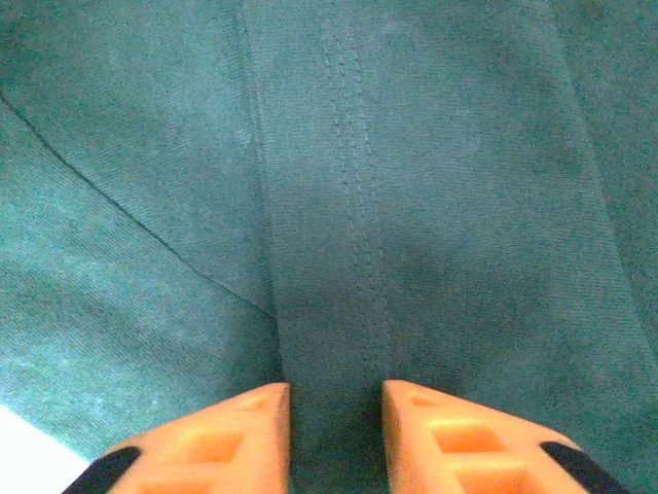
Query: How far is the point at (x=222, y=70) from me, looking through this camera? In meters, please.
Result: That's 0.096m.
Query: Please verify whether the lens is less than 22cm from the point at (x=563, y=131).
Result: yes
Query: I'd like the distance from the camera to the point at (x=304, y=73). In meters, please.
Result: About 0.095m.
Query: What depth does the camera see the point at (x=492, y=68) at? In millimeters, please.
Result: It's 92mm away.
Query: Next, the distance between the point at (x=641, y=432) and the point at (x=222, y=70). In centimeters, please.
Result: ~12.8cm
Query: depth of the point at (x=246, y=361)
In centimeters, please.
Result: About 9.9cm from the camera.
